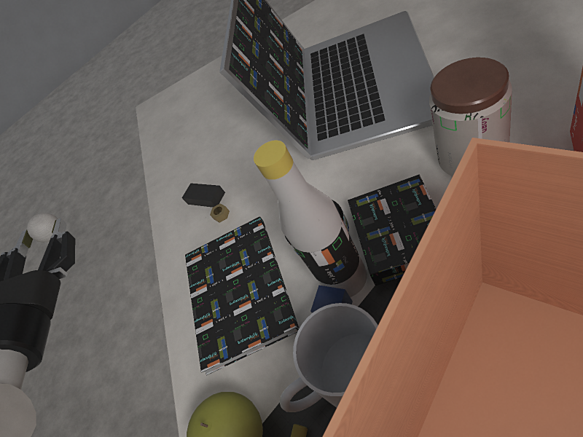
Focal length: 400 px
The distance from the camera to the laptop at (329, 79) is 74.4 centimetres.
The camera sees the jar at (469, 107) at a depth of 43.1 centimetres.
In this image, the depth of the block at (203, 194) is roughly 68.0 centimetres.
In the depth comparison of the mug at (328, 353) and the spot at pixel (63, 284), the closer one is the mug at (328, 353).
The spot at pixel (51, 280) appears at a camera distance of 46.5 centimetres.
Judging by eye, the spot at pixel (390, 146) is 61.1 centimetres from the camera.
